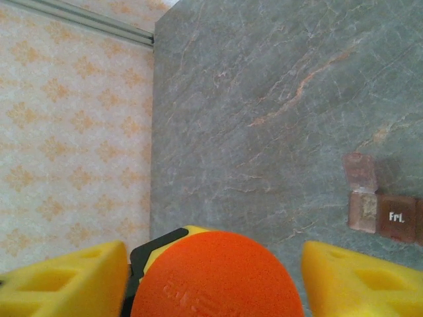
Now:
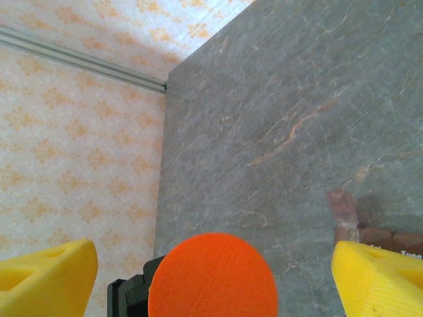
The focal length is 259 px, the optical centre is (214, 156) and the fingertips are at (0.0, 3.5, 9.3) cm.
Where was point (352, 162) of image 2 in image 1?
[371, 121]
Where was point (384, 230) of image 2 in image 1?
[406, 196]
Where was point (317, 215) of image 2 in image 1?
[327, 179]
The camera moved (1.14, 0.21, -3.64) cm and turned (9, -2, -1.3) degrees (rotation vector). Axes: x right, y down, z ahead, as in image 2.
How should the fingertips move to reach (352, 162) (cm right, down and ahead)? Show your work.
Match in image 1: (371, 121)
Lens distortion: small
With the camera's turn undone = (371, 121) rotated by (-9, 2, 1.3) degrees = (383, 165)
Disparity in x = 383 − 352 = 31 px
Pixels from centre = 383 − 214 = 169 px
Depth = (focal length × move right − pixels from centre × move ahead) ÷ disparity = (259 × 1.14 − 169 × (-3.64)) ÷ 31 = (295.26 − (-615.16)) ÷ 31 = 910.42 ÷ 31 = 29.4 cm
Right of the camera = (x − centre x) × depth ÷ focal length = (352 − 214) × 29.4 ÷ 259 = 15.7 cm
Down from the camera = (y − centre y) × depth ÷ focal length = (162 − 156) × 29.4 ÷ 259 = 0.7 cm
From the fingertips = (right, down, depth) − fingertips = (15.7, 0.7, 29.4) − (0.0, 3.5, 9.3) = (15.7, -2.8, 20.1) cm
If I closed now, would that point be between the fingertips? no
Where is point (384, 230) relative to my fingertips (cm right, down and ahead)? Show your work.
Match in image 1: (406, 196)
Lens distortion: small
With the camera's turn undone = (406, 196) rotated by (-9, 2, 1.3) degrees = (427, 246)
Disparity in x = 427 − 384 = 43 px
Pixels from centre = 427 − 214 = 213 px
Depth = (focal length × move right − pixels from centre × move ahead) ÷ disparity = (259 × 1.14 − 213 × (-3.64)) ÷ 43 = (295.26 − (-775.32)) ÷ 43 = 1070.58 ÷ 43 = 24.9 cm
Right of the camera ≈ 16.6 cm
Down from the camera ≈ 7.3 cm
From the fingertips = (right, down, depth) − fingertips = (16.6, 7.3, 24.9) − (0.0, 3.5, 9.3) = (16.6, 3.8, 15.6) cm
If I closed now, would that point be between the fingertips? no
